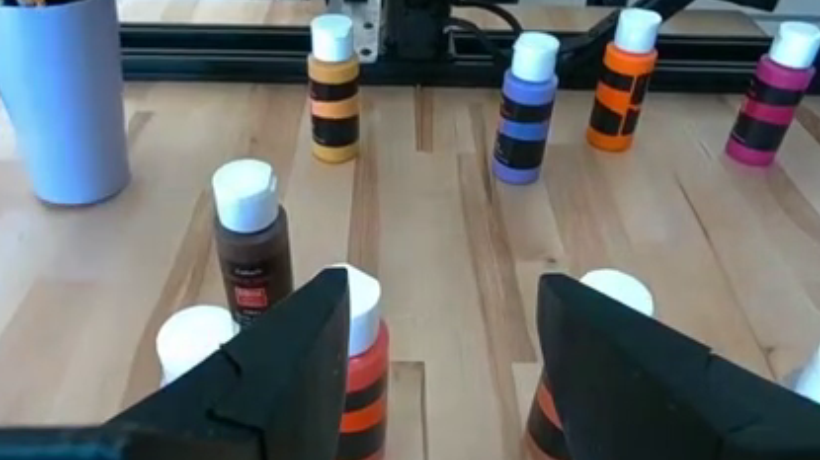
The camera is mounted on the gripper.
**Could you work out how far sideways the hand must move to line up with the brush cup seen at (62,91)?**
Left: 193 mm.

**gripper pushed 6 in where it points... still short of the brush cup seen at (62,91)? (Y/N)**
Y.

